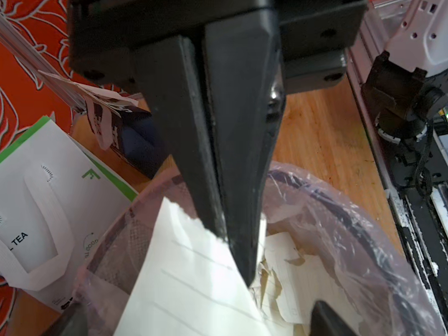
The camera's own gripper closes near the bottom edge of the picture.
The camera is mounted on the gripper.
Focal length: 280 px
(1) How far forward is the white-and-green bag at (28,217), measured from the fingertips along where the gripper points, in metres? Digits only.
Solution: 0.250
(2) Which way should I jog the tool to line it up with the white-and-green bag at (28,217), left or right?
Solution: left
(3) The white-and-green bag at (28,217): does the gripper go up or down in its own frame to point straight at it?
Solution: down
